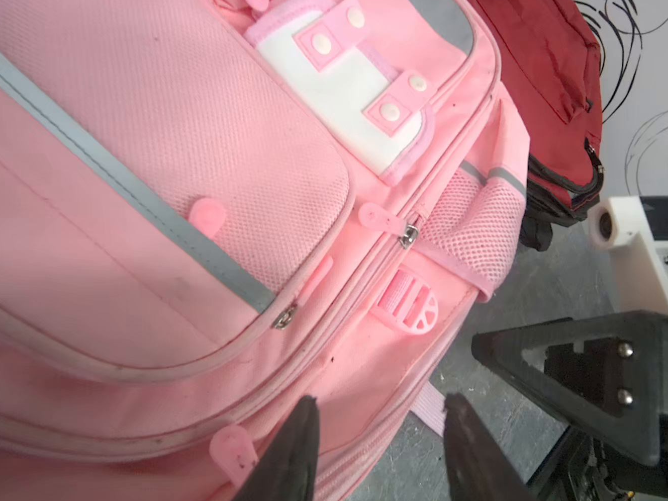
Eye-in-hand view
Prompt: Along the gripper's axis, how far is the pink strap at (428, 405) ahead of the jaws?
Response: Looking down the gripper's axis, the fingertips are behind the pink strap at (428, 405) by 4.2 inches.

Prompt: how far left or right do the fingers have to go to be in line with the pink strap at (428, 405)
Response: The left/right displacement of the pink strap at (428, 405) relative to the tool tip is 1.5 inches right.

